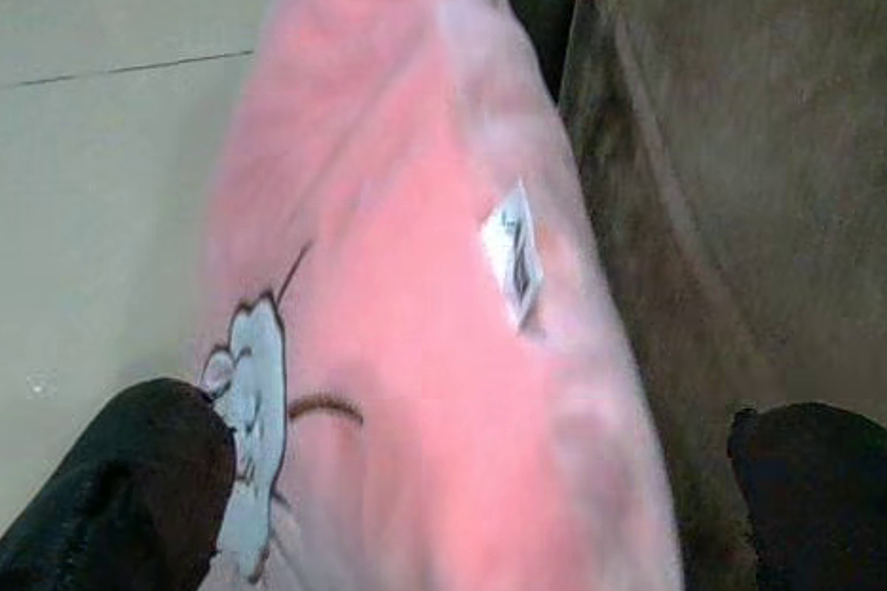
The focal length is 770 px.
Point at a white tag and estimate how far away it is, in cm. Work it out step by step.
Pixel: (508, 234)
Edge pixels: (491, 262), (537, 250)
Size in the image = sqrt((537 - 491)**2 + (262 - 250)**2) = 48 px
Actual size ~ 1.0 cm
Depth = focal length * actual size / size in the image = 770 * 1.0 / 48 = 16.0 cm
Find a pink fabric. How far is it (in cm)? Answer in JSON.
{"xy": [356, 198], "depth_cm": 18.8}
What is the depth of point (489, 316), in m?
0.15
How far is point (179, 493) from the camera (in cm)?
8.1
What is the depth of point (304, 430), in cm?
18.6
